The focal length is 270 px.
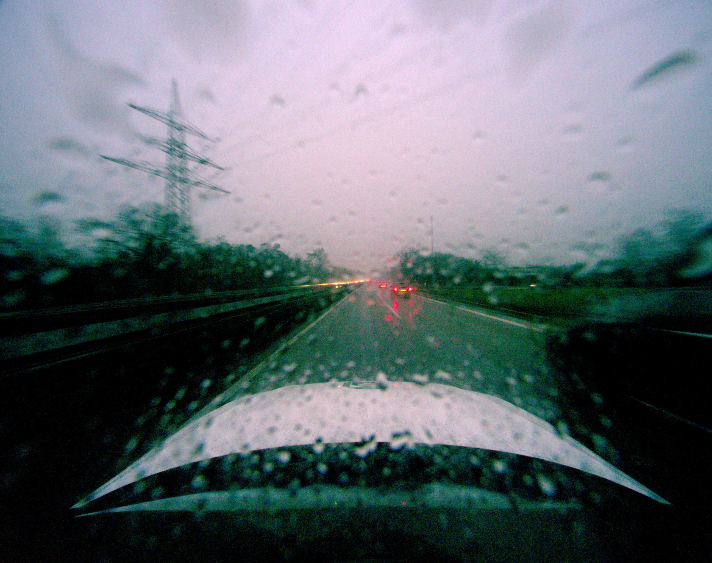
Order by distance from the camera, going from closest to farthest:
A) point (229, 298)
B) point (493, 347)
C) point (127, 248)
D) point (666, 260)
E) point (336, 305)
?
point (493, 347), point (229, 298), point (336, 305), point (666, 260), point (127, 248)

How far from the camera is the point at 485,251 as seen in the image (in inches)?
555

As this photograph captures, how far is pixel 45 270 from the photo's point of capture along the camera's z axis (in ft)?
105

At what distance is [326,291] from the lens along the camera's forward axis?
24.4 meters

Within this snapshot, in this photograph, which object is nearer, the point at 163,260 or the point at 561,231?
the point at 561,231

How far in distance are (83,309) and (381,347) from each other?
5.03 metres

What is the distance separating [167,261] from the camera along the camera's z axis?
44.6 m

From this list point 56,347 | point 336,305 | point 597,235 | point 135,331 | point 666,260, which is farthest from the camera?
point 666,260

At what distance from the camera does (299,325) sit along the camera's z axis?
9.70 metres

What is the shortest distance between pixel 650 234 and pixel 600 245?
43095 millimetres

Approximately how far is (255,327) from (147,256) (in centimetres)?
5283

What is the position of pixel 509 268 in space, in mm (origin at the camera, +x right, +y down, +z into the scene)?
(7587, -555, 13608)

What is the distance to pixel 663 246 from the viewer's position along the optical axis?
1403 inches

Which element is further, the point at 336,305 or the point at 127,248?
the point at 127,248

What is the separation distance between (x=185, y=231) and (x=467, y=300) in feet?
166

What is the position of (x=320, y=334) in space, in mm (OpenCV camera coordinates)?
(-1158, 1544, 7678)

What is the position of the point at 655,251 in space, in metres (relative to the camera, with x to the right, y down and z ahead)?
(39.98, -3.84, 36.12)

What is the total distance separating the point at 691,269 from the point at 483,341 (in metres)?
48.4

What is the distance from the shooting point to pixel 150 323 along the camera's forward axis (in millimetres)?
4664

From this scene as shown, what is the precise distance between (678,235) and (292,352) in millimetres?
52451

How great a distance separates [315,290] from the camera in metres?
19.1

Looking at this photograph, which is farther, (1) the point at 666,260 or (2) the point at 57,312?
(1) the point at 666,260

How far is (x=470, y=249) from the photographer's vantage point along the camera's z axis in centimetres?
1425
